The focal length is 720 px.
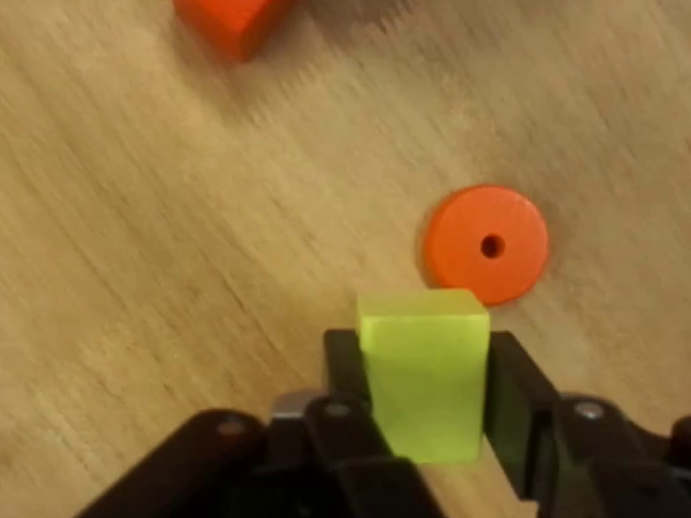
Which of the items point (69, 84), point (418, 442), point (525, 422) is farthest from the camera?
point (69, 84)

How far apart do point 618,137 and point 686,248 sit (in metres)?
0.042

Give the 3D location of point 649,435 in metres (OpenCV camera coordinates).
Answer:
(0.054, 0.032, 0.131)

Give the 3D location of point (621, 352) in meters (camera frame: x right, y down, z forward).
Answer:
(0.088, 0.030, 0.238)

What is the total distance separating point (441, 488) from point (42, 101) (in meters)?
0.175

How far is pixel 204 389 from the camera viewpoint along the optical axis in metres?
0.225

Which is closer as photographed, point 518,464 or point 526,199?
point 518,464

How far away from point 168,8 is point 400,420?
0.143m

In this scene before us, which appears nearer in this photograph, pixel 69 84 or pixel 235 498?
pixel 235 498

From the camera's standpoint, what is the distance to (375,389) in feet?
0.517

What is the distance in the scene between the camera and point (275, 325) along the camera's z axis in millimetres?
226

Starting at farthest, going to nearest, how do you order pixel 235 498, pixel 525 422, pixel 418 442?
pixel 418 442
pixel 525 422
pixel 235 498

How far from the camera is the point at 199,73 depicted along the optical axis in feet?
0.724

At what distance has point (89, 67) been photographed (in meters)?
0.217

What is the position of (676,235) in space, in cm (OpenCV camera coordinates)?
(10.4, -0.7, 23.9)

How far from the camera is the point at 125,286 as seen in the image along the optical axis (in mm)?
221

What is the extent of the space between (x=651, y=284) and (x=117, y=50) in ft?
0.598

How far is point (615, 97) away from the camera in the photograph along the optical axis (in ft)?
0.770

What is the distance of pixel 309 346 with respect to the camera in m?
0.228

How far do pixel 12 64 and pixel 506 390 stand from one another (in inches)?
6.77

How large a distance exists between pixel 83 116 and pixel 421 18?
0.108 metres

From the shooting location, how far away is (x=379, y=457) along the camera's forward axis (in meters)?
0.104

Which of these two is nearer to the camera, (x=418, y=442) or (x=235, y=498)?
(x=235, y=498)
